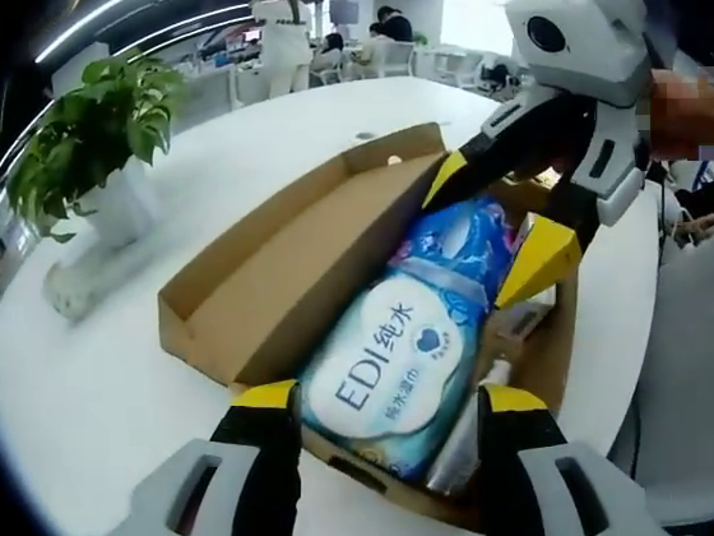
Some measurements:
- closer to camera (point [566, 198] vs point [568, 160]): point [566, 198]
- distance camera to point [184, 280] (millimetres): 225
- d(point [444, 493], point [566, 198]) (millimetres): 180
